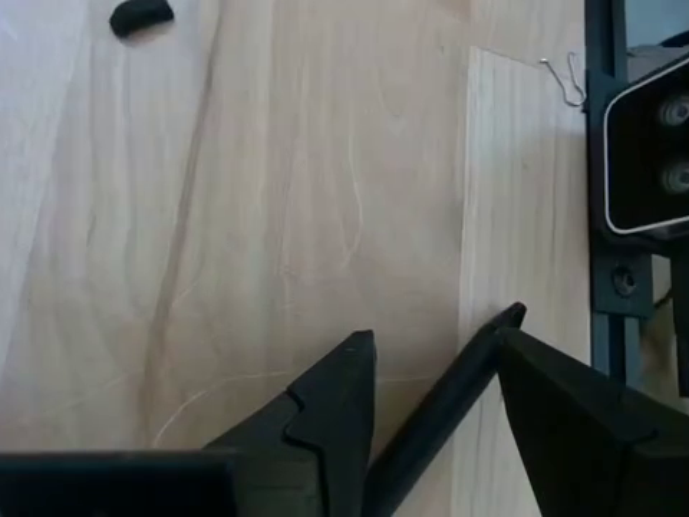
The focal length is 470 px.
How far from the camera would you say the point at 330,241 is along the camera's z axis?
0.11 meters

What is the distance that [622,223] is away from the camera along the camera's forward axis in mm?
121

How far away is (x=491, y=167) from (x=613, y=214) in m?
0.04

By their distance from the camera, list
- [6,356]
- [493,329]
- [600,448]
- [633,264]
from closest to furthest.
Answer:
[600,448], [6,356], [493,329], [633,264]

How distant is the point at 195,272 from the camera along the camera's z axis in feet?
0.32

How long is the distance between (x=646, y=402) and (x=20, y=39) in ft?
0.41

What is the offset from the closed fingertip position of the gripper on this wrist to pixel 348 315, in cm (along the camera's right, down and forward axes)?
(-2.0, -0.8, -0.5)

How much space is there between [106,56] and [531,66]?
0.11 meters

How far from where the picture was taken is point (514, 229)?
0.405 ft

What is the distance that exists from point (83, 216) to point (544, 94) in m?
0.12

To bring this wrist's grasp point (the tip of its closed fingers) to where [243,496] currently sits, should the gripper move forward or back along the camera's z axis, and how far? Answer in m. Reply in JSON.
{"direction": "back", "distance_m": 0.070}

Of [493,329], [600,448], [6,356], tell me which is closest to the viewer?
[600,448]

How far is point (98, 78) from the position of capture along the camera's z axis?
97mm

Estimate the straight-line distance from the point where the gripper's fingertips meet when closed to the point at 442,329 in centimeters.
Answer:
0.4

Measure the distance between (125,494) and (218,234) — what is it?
0.223 ft

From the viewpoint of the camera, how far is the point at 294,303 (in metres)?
0.10

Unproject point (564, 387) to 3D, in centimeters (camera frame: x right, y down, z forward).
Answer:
(3.5, 2.1, 7.1)

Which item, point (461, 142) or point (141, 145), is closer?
point (141, 145)

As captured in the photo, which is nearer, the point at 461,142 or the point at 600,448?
the point at 600,448

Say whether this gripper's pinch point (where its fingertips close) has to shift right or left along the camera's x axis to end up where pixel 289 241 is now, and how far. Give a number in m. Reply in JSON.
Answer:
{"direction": "left", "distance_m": 0.033}

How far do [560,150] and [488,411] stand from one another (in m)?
0.08

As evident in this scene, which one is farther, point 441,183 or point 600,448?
point 441,183

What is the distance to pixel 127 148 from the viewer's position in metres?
0.10

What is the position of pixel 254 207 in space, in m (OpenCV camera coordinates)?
(-0.019, -0.011, 0.103)

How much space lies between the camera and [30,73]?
93 millimetres

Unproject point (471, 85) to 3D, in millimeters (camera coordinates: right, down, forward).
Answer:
(35, -47, 124)

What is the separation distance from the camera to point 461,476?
0.11 m
